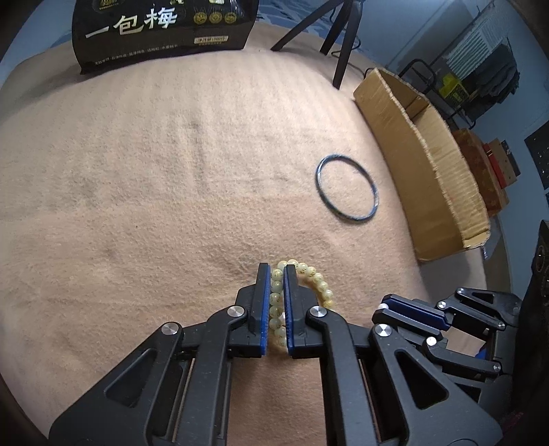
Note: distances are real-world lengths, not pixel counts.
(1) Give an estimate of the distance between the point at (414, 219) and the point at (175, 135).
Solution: 24.5 cm
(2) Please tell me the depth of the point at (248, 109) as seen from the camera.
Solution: 18.5 cm
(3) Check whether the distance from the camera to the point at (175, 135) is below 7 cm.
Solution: nope
